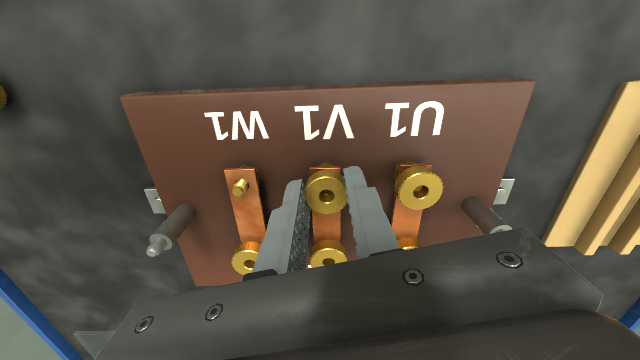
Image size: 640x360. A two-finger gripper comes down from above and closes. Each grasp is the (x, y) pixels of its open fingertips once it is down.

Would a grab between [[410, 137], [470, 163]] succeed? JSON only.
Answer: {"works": false, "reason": "slips"}

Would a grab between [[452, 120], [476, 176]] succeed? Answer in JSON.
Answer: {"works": false, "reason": "misses"}

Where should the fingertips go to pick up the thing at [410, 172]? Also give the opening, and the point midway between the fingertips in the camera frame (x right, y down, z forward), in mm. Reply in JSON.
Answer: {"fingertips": [[378, 195], [442, 154]], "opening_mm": 49, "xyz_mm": [60, -3, 161]}

